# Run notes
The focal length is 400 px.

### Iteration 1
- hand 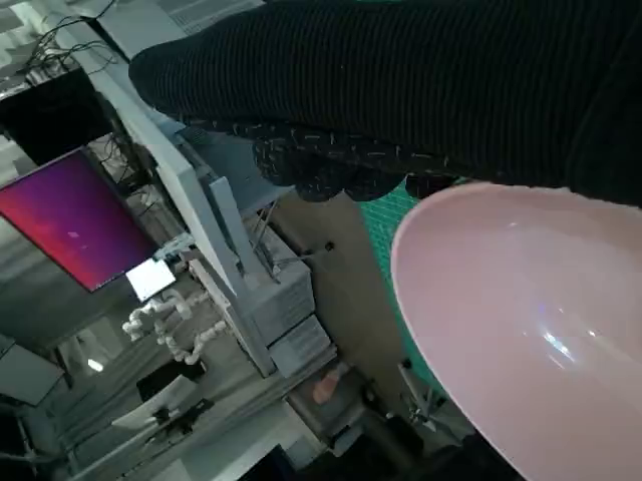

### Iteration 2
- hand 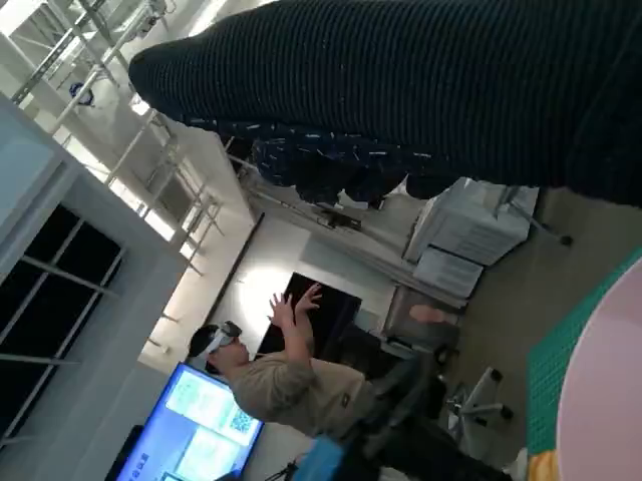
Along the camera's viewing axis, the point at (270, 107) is 3.6 inches out.
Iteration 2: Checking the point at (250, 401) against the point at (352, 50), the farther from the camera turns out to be the point at (250, 401).
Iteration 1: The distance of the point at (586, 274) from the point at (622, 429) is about 2.9 inches.
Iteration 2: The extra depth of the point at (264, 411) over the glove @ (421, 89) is 51.8 inches.
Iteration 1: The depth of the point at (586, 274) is 7.4 inches.
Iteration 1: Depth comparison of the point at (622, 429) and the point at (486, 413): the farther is the point at (486, 413).
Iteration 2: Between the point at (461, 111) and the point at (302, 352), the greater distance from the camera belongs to the point at (302, 352).
